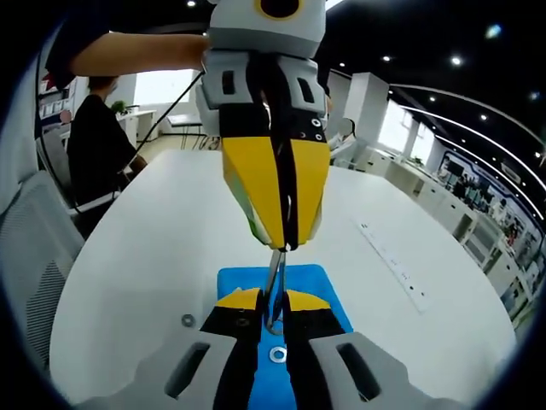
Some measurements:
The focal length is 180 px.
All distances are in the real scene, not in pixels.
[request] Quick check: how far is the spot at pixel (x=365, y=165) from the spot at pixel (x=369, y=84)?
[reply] About 1946 millimetres
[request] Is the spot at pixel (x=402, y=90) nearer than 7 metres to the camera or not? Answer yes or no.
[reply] Yes
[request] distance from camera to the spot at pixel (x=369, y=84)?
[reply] About 2898 millimetres
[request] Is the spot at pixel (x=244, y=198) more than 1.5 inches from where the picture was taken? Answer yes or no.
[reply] Yes
